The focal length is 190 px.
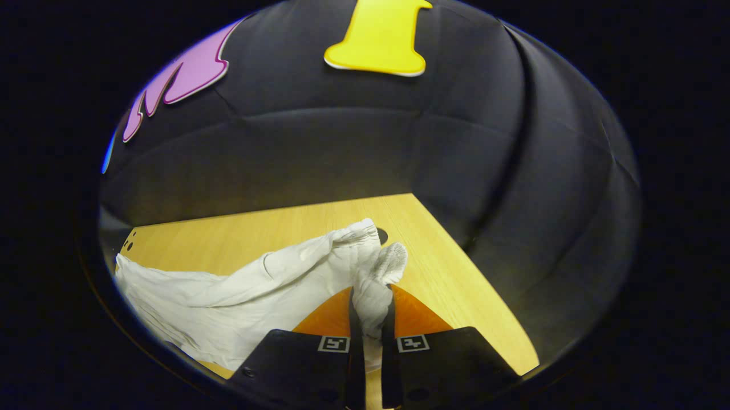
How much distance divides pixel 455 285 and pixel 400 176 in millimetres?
240

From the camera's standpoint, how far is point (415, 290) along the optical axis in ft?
0.647

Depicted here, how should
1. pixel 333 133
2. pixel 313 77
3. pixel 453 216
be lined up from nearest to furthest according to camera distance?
pixel 313 77, pixel 333 133, pixel 453 216

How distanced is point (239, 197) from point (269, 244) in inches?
4.89

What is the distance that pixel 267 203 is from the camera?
31.2 cm

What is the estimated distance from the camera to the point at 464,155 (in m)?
0.324

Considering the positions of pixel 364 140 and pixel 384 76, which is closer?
pixel 384 76

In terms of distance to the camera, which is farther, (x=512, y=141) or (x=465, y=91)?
(x=512, y=141)

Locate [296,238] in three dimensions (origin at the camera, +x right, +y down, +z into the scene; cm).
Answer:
(-11.1, 5.2, 27.3)

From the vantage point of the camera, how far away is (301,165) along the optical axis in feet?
0.894

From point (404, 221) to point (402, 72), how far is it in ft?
0.896

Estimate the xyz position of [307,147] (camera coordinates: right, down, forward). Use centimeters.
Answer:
(-8.8, -10.7, 25.1)

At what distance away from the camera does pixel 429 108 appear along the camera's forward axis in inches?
9.30

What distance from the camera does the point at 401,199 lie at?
0.369 meters

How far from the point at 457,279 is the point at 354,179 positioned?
24.9 cm

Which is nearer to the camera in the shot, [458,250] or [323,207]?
[458,250]

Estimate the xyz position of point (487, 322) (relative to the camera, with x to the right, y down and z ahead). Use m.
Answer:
(0.148, 0.155, 0.143)

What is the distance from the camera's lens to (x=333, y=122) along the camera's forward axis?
231mm

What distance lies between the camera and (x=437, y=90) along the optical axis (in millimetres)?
210

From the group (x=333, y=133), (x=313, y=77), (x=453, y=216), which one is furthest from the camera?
(x=453, y=216)

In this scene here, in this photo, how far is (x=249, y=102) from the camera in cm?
16.6
